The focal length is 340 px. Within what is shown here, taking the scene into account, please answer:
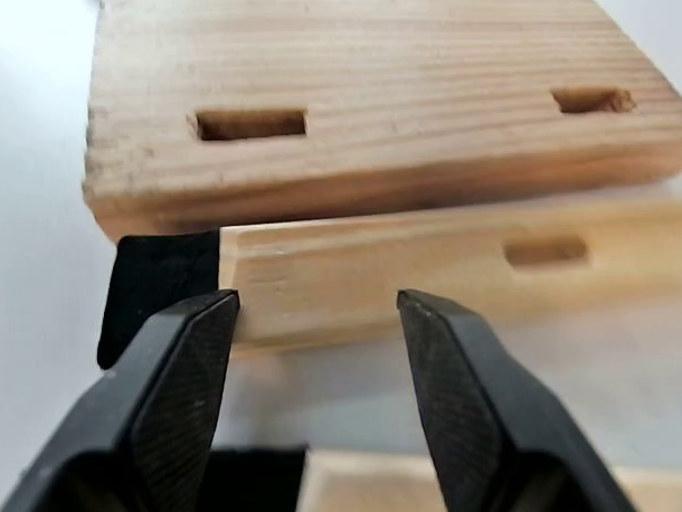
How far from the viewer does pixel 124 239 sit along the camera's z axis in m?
0.110

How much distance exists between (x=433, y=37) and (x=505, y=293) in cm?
11.5

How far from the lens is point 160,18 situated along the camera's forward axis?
0.140m

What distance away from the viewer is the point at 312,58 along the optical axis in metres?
0.138

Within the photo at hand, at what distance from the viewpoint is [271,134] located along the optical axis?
5.06 inches

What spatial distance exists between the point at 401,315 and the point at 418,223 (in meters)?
0.034

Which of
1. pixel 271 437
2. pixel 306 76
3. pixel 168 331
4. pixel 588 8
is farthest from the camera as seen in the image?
pixel 588 8

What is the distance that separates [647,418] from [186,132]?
180 mm

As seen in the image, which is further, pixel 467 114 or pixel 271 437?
pixel 467 114

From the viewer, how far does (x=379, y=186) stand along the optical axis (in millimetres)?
124

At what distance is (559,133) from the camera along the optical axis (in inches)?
5.37

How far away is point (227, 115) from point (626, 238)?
15.0cm

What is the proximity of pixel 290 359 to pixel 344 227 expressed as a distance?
4.7 centimetres

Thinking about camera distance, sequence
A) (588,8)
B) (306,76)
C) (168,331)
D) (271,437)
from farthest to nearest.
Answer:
(588,8)
(306,76)
(271,437)
(168,331)

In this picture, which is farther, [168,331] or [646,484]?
[646,484]

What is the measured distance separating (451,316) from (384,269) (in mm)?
37

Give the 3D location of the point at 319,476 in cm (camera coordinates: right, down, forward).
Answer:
(-0.6, 6.2, 9.1)

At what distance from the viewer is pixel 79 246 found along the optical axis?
0.113m

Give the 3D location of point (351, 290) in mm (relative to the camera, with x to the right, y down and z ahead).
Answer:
(3, 11, 103)

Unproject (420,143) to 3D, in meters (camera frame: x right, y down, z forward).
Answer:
(0.028, -0.040, 0.126)

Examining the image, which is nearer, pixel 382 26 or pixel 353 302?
pixel 353 302

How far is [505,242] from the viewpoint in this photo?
4.76 inches

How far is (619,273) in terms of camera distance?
0.124 meters
